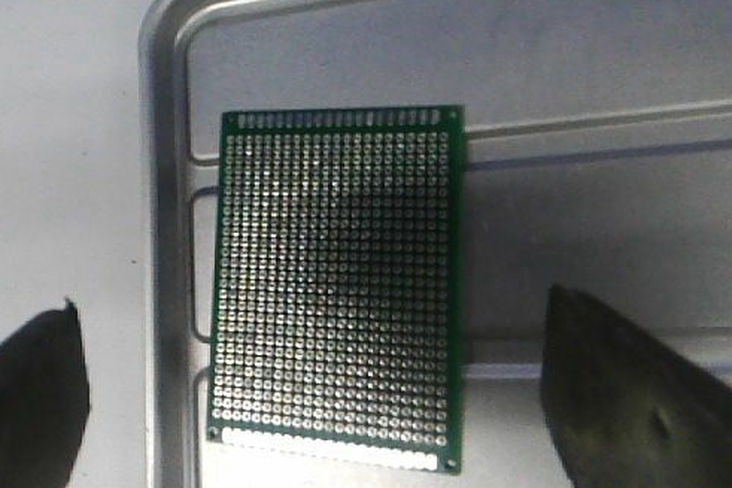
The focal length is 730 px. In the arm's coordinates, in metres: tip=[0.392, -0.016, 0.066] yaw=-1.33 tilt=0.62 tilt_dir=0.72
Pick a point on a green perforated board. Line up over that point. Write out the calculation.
Green perforated board: pixel (339, 287)
Where the gripper would land: (393, 334)
Gap right in the image ≈ -0.012 m
Gap up in the image ≈ 0.011 m
Image right, in the arm's axes = (cos(yaw), sin(yaw)) = (cos(-1.33), sin(-1.33)) = (0.238, -0.971)
Image up, in the arm's axes = (-sin(yaw), cos(yaw)) = (0.971, 0.238)
Move = gap right · image right + gap up · image up = -0.012 · (0.238, -0.971) + 0.011 · (0.971, 0.238) = (0.008, 0.014) m
Target = tip + move = (0.392, -0.016) + (0.008, 0.014) = (0.400, -0.002) m
Distance to move = √(0.008² + 0.014²) = 0.016 m
Lined up already (within 0.02 m)? 0.016 < 0.02, so yes
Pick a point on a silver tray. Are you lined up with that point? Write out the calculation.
Silver tray: pixel (163, 261)
Where the gripper would land: (393, 334)
Gap right in the image ≈ -0.057 m
Gap up in the image ≈ 0.018 m
Image right, in the arm's axes = (cos(yaw), sin(yaw)) = (cos(-1.33), sin(-1.33)) = (0.238, -0.971)
Image up, in the arm's axes = (-sin(yaw), cos(yaw)) = (0.971, 0.238)
Move = gap right · image right + gap up · image up = -0.057 · (0.238, -0.971) + 0.018 · (0.971, 0.238) = (0.004, 0.060) m
Target = tip + move = (0.392, -0.016) + (0.004, 0.060) = (0.396, 0.044) m
Distance to move = √(0.004² + 0.060²) = 0.060 m
Lined up (within 0.02 m)? 0.060 ≥ 0.02, so no
